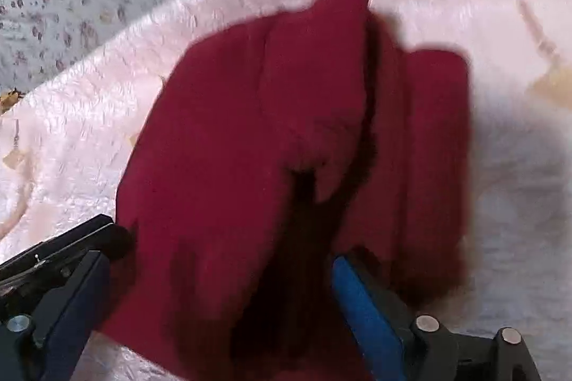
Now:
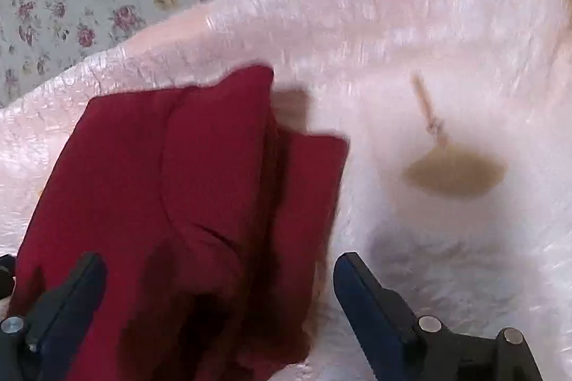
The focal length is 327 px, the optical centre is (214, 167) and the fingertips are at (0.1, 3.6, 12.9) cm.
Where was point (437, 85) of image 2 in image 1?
[541, 9]
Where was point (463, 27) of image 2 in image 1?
out of view
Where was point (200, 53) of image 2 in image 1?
out of view
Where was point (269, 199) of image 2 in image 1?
[401, 115]
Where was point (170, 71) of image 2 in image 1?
out of view
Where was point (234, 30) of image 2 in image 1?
out of view
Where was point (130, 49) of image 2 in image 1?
out of view
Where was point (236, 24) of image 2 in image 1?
out of view
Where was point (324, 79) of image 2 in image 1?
[437, 0]
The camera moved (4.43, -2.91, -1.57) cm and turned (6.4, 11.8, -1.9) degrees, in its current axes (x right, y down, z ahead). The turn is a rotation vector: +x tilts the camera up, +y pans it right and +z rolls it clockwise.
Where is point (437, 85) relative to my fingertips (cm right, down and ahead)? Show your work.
In image 1: (541, 9)
Lens distortion: too large to triangulate
Estimated depth ≈ 19.3 cm
Right of the camera ≈ 16.3 cm
Down from the camera ≈ -6.0 cm
From the fingertips = (right, down, depth) − fingertips = (16.3, -6.0, 19.3) − (0.1, 3.6, 12.9) = (16.2, -9.6, 6.4) cm
Between the fingers? no
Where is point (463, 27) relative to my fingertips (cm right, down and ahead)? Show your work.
In image 1: out of view, so can't triangulate
Estimated depth ≈ 16.7 cm
Right of the camera ≈ 17.8 cm
Down from the camera ≈ -10.0 cm
From the fingertips = (right, down, depth) − fingertips = (17.8, -10.0, 16.7) − (0.1, 3.6, 12.9) = (17.7, -13.6, 3.8) cm
Between the fingers? no
